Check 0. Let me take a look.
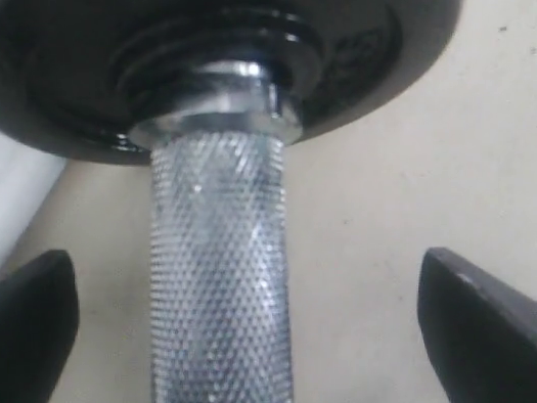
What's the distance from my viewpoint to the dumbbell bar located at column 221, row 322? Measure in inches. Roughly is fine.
3 inches.
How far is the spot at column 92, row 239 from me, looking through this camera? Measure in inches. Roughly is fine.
5 inches.
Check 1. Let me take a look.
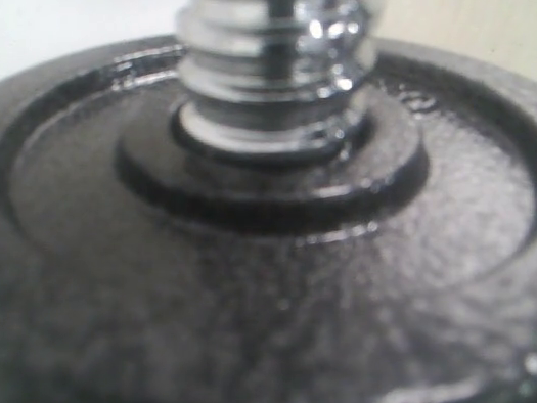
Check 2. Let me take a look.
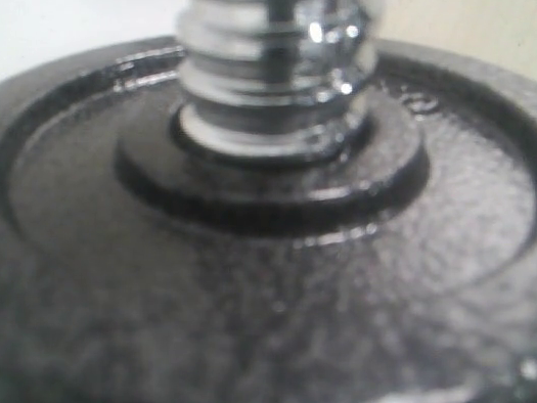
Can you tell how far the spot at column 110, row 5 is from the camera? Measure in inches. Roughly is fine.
9 inches.
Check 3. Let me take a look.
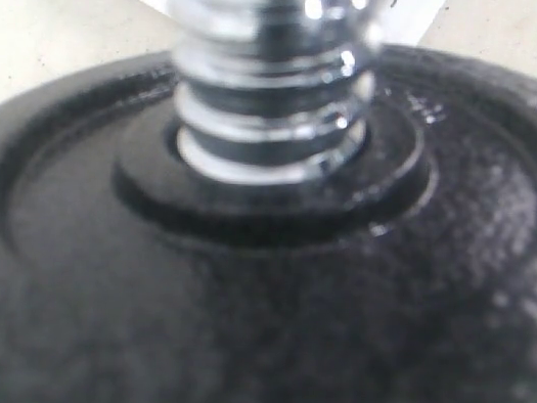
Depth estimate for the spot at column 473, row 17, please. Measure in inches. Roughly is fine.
9 inches.
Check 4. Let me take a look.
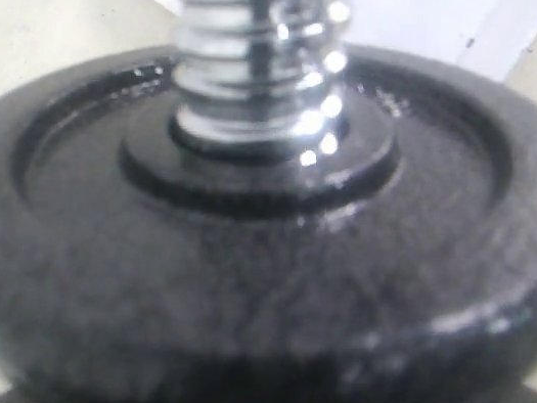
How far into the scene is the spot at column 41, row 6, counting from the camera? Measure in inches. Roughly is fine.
11 inches.
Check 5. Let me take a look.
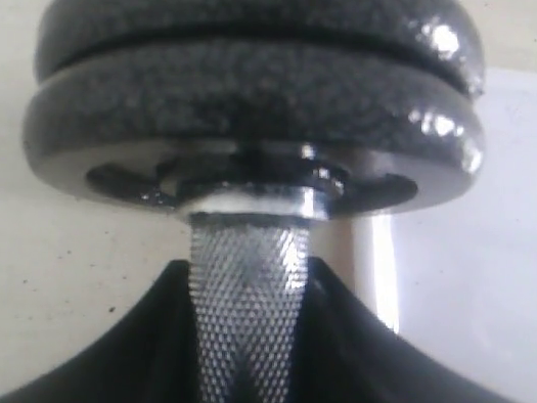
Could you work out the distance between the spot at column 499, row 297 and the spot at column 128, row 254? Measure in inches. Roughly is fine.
5 inches.
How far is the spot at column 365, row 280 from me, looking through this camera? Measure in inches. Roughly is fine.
7 inches.
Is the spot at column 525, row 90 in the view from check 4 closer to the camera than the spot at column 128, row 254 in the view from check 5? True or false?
False.
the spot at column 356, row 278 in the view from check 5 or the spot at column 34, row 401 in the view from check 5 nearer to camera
The spot at column 34, row 401 in the view from check 5.
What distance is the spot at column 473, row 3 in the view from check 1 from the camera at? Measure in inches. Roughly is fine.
9 inches.
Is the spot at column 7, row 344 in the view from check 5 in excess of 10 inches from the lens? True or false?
False.
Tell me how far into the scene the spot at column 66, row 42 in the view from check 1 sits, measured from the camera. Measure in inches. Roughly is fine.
9 inches.
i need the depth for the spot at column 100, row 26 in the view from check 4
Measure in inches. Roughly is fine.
10 inches.
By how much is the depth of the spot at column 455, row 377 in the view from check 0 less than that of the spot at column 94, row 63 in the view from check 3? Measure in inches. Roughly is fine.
6 inches.
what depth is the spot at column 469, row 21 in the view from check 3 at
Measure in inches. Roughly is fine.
9 inches.
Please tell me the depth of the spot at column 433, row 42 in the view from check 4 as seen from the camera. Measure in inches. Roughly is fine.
9 inches.
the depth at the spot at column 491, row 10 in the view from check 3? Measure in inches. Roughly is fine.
9 inches.
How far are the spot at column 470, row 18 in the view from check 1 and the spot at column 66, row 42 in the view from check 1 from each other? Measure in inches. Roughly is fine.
7 inches.
